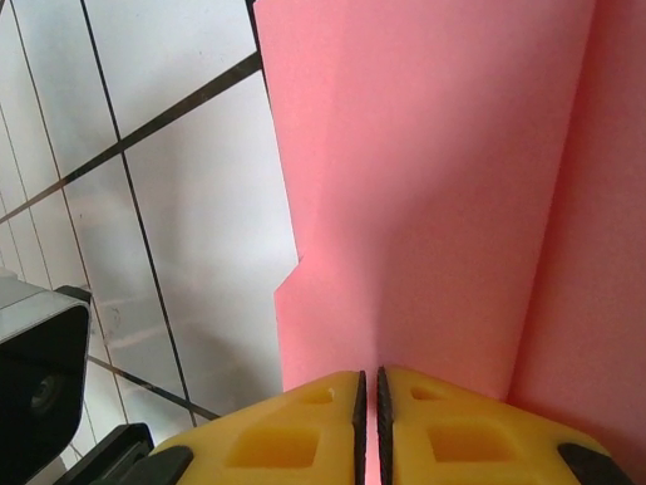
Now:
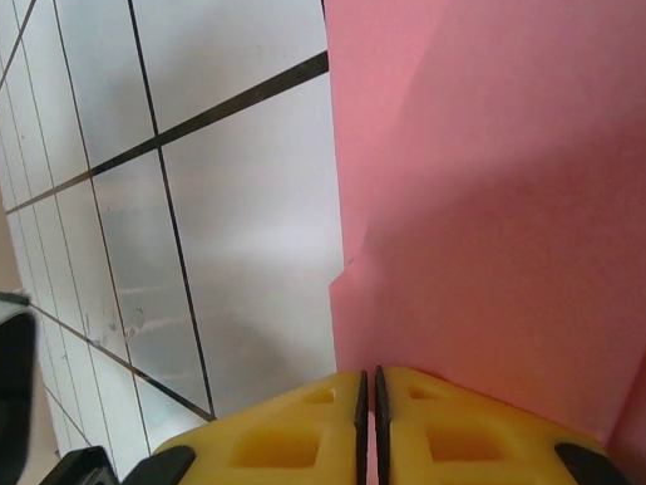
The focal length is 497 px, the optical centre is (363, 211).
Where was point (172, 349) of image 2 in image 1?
[147, 346]
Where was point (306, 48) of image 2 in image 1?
[239, 50]
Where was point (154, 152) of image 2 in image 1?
[119, 157]
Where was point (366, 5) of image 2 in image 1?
[282, 11]
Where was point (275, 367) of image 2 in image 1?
[237, 348]
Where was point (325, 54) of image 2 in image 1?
[255, 58]
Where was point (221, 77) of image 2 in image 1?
[171, 83]
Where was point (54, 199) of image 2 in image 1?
[28, 212]
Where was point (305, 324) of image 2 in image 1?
[258, 304]
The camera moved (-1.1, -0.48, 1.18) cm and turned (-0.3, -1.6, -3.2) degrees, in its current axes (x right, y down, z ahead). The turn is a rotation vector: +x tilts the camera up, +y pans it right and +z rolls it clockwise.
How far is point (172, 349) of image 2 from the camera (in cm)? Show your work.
Match in image 1: (147, 346)
Lens distortion: small
Without the rotation = (147, 346) rotated by (0.3, 1.6, 3.2) degrees = (157, 330)
Shift in y = 330 - 349 = -19 px
Pixels from centre = 330 - 211 = 119 px
Depth = (focal length * move down - pixels from centre * move ahead) / shift = (497 * (-0.48) - 119 * 1.18) / (-19) = (-238.56 - 140.42) / (-19) = -378.98 / (-19) = 19.9 cm
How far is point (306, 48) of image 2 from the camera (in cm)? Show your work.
Match in image 1: (239, 50)
Lens distortion: small
Without the rotation = (239, 50) rotated by (0.3, 1.6, 3.2) degrees = (263, 42)
Shift in x = 263 - 306 = -43 px
Pixels from centre = 263 - 363 = -100 px
Depth = (focal length * move right - pixels from centre * move ahead) / shift = (497 * (-1.1) - (-100) * 1.18) / (-43) = (-546.7 - (-118)) / (-43) = -428.7 / (-43) = 10.0 cm
